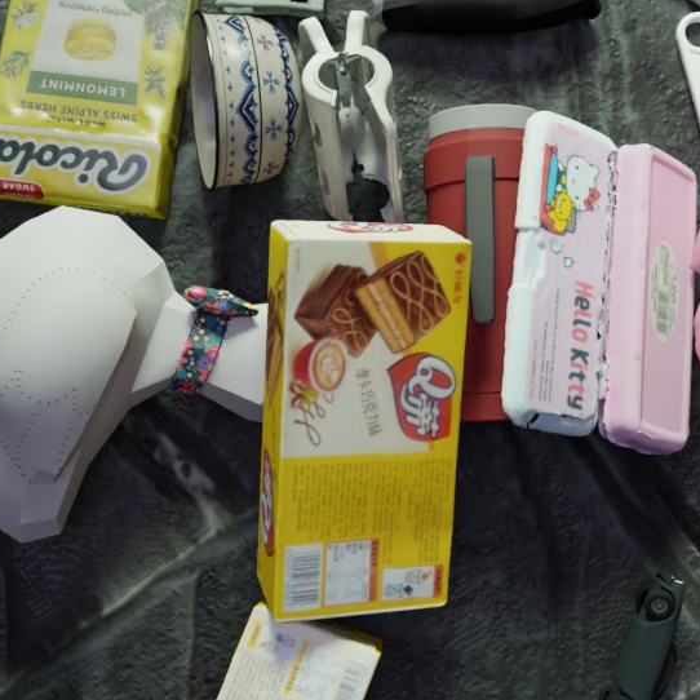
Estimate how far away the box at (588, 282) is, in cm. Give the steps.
Edges: (588, 126), (572, 436)
Actual span across the line of sight ≈ 19.7 cm
Span in the image = √((588 - 572)² + (436 - 126)²) = 310 px
Focal length ≈ 1190 px
Distance from the camera = focal length × actual span / span in the image = 1190 × 19.7 / 310 = 75.6 cm
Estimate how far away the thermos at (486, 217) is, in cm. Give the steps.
Edges: (490, 104), (462, 419)
Actual span across the line of sight ≈ 20.2 cm
Span in the image = √((490 - 462)² + (419 - 104)²) = 316 px
Distance from the camera = focal length × actual span / span in the image = 1190 × 20.2 / 316 = 76.1 cm
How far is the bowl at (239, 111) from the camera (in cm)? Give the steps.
Edges: (242, 15), (242, 185)
Actual span across the line of sight ≈ 11.0 cm
Span in the image = 185 - 15 = 170 px
Distance from the camera = focal length × actual span / span in the image = 1190 × 11.0 / 170 = 77.0 cm
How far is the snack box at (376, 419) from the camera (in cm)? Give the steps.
Edges: (371, 221), (353, 615)
Actual span across the line of sight ≈ 23.6 cm
Span in the image = √((371 - 353)² + (615 - 221)²) = 394 px
Distance from the camera = focal length × actual span / span in the image = 1190 × 23.6 / 394 = 71.3 cm
